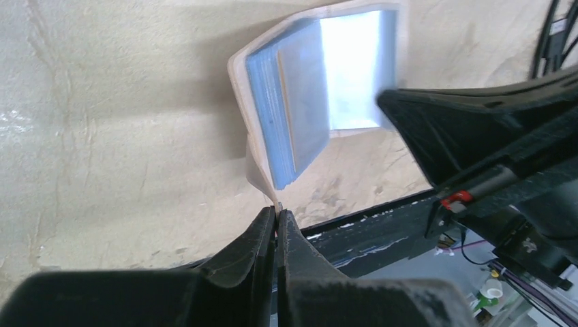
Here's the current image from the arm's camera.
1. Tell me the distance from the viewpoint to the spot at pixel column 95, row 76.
Depth: 15.8 cm.
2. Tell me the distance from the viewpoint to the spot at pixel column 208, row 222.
Depth: 24.7 cm.
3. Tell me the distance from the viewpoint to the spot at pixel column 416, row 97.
Depth: 20.1 cm.
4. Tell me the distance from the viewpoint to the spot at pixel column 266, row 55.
Depth: 15.5 cm.
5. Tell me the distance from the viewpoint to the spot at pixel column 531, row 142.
Depth: 15.2 cm.
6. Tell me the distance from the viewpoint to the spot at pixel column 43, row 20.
Depth: 13.7 cm.
